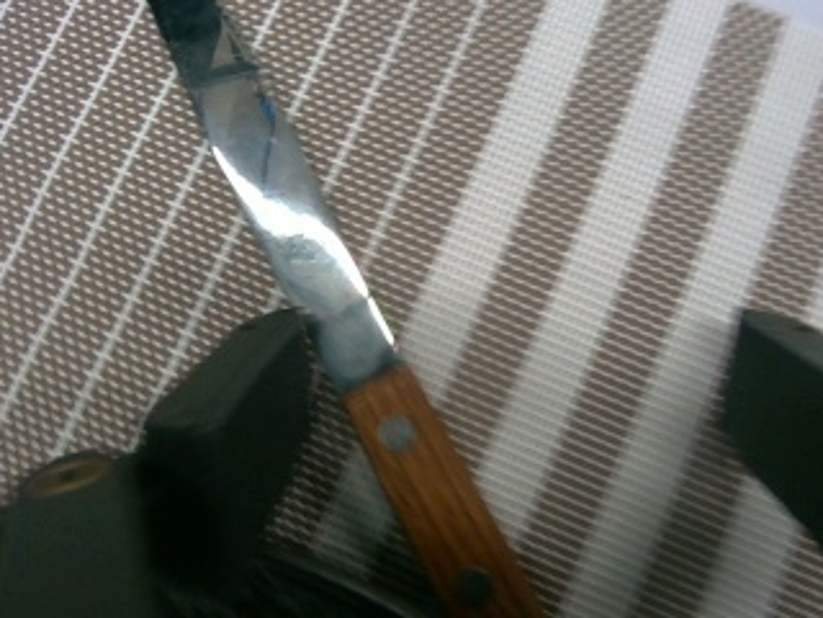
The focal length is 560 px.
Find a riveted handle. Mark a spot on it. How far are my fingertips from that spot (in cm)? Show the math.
Where the fingertips would meet: at (508, 341), depth ≈ 11.2 cm
Riveted handle: at (459, 544), depth ≈ 8.0 cm
Ahead = object depth - fingertip depth = 8.0 - 11.2 = -3.2 cm
Right of the fingertips ≈ -1.0 cm
Down from the fingertips ≈ 2.7 cm
Distance = sqrt(ahead^2 + right^2 + down^2) = sqrt((-3.2)^2 + (-1.0)^2 + 2.7^2) = 4.3 cm
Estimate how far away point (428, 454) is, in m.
0.084
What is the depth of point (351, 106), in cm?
11.0
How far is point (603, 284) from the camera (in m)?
0.105
